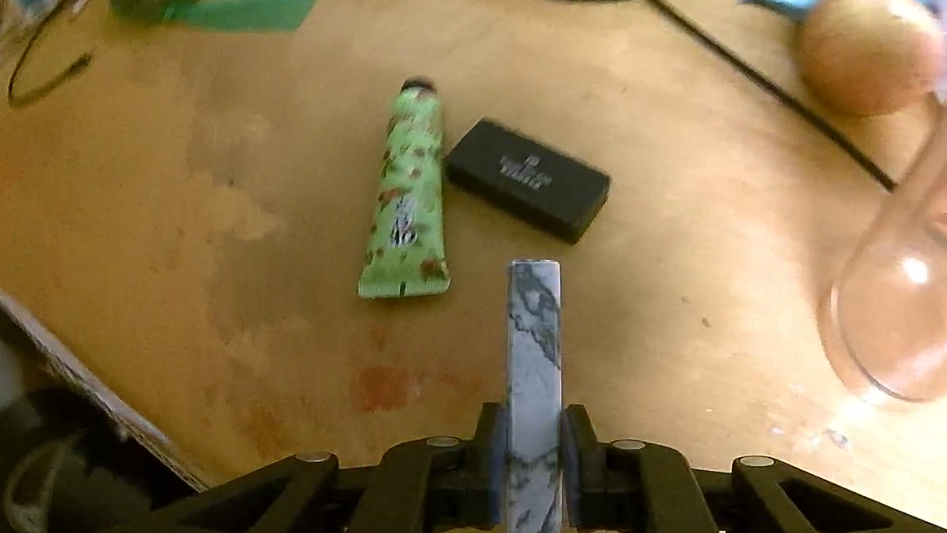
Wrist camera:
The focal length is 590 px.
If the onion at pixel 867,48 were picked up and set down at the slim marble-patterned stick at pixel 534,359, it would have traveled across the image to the left.
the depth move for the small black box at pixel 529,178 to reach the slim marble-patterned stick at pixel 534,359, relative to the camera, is closer
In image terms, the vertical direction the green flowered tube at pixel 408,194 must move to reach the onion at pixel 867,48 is up.
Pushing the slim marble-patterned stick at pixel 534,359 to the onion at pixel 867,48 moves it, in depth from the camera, farther
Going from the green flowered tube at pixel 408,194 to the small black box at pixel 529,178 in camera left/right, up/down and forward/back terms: 0.05 metres right, 0.01 metres up and 0.00 metres forward.
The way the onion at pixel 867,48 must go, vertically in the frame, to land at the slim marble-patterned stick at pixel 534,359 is down.
